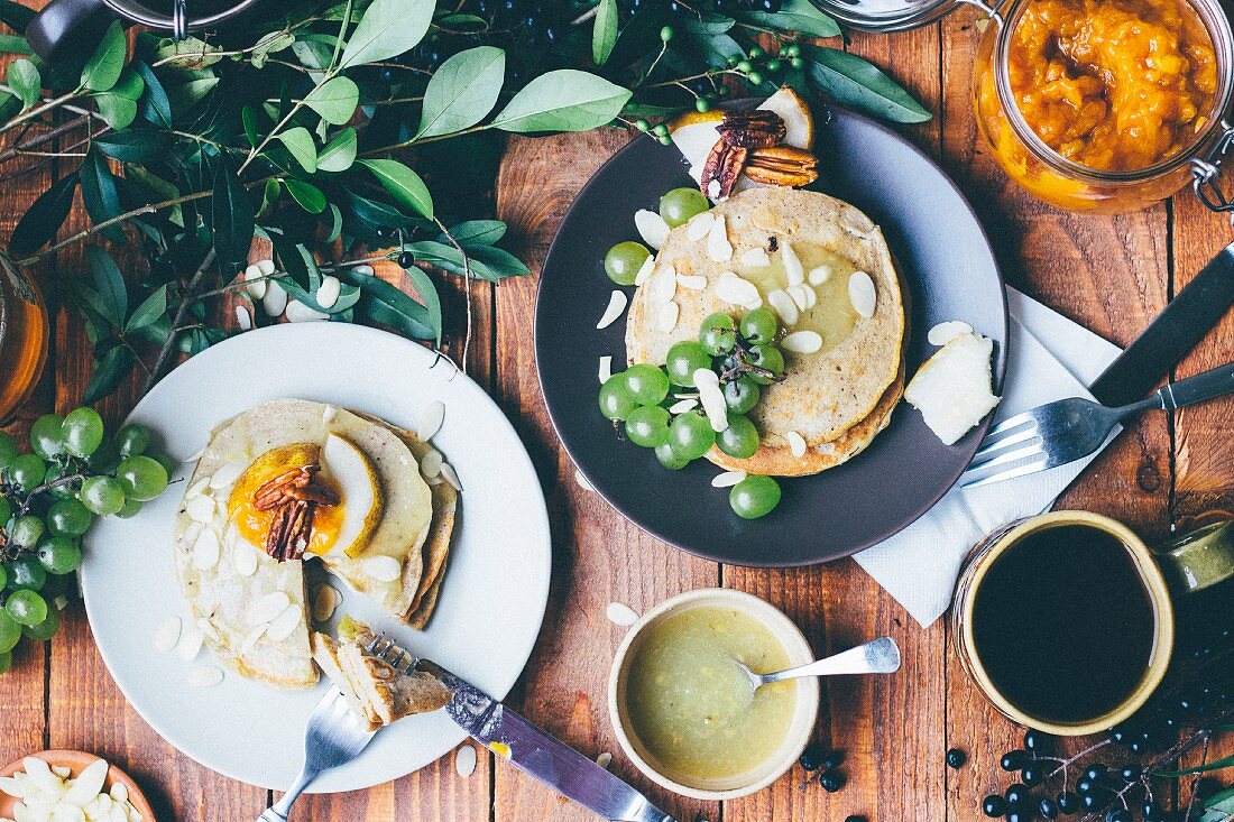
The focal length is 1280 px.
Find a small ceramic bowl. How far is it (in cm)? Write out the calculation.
Pixel: (799, 716)
Endpoints: (688, 592), (747, 793)
Span in the image = √((747 - 688)² + (793 - 592)²) = 209 px
Real span ≈ 9.3 cm
Distance from the camera = focal length × real span / span in the image = 1280 × 9.3 / 209 = 57.0 cm
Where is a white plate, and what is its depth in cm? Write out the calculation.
Pixel: (467, 600)
Endpoints: (145, 714), (493, 404)
Span in the image = √((493 - 145)² + (714 - 404)²) = 466 px
Real span ≈ 21.4 cm
Distance from the camera = focal length × real span / span in the image = 1280 × 21.4 / 466 = 58.8 cm
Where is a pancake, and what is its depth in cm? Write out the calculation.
Pixel: (850, 340)
Endpoints: (715, 209), (871, 441)
Span in the image = √((871 - 715)² + (441 - 209)²) = 280 px
Real span ≈ 12.3 cm
Distance from the camera = focal length × real span / span in the image = 1280 × 12.3 / 280 = 56.2 cm
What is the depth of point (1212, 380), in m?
0.580
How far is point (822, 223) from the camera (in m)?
0.564
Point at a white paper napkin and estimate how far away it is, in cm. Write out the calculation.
Pixel: (1004, 501)
Endpoints: (905, 608), (1078, 326)
Span in the image = √((1078 - 905)² + (608 - 326)²) = 331 px
Real span ≈ 15.2 cm
Distance from the camera = focal length × real span / span in the image = 1280 × 15.2 / 331 = 58.8 cm
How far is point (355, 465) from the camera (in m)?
0.572
